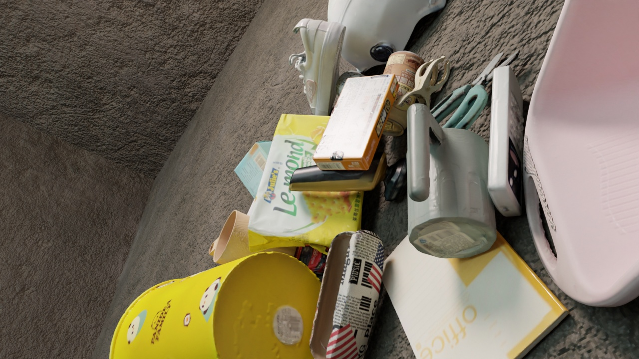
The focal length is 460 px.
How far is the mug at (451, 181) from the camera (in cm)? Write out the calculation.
Edges: (423, 104), (426, 254)
True span ≈ 14.4 cm
Span in pixels = √((426 − 423)² + (254 − 104)²) = 150 px
Distance from the camera = focal length × true span / span in pixels = 460 × 14.4 / 150 = 44.2 cm
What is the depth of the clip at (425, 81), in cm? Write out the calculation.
Edges: (394, 105), (445, 57)
True span ≈ 9.8 cm
Span in pixels = √((445 − 394)² + (105 − 57)²) = 70 px
Distance from the camera = focal length × true span / span in pixels = 460 × 9.8 / 70 = 64.4 cm
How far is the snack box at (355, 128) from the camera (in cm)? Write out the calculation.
Edges: (374, 75), (338, 170)
True span ≈ 13.6 cm
Span in pixels = √((374 − 338)² + (170 − 75)²) = 102 px
Distance from the camera = focal length × true span / span in pixels = 460 × 13.6 / 102 = 61.3 cm
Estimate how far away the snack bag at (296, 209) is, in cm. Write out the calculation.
Edges: (321, 116), (321, 251)
True span ≈ 20.5 cm
Span in pixels = 251 − 116 = 135 px
Distance from the camera = focal length × true span / span in pixels = 460 × 20.5 / 135 = 69.9 cm
